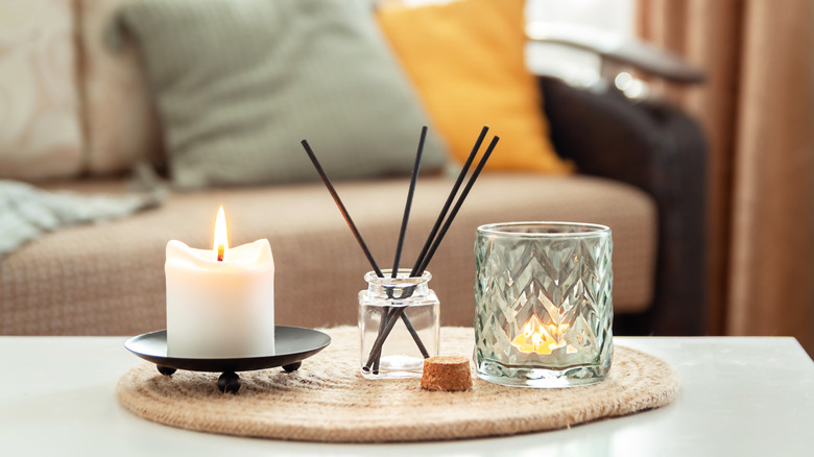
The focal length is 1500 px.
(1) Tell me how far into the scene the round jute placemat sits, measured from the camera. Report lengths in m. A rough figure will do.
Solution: Approximately 0.91 m
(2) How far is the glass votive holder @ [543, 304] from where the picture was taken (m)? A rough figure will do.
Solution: Approximately 0.94 m
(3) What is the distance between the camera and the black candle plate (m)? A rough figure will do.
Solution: Approximately 0.93 m
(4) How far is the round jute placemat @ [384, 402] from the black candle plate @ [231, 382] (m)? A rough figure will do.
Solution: Approximately 0.10 m
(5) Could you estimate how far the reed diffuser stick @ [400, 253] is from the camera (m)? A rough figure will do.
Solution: Approximately 0.97 m
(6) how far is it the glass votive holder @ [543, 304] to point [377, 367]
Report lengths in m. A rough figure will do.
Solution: Approximately 0.12 m
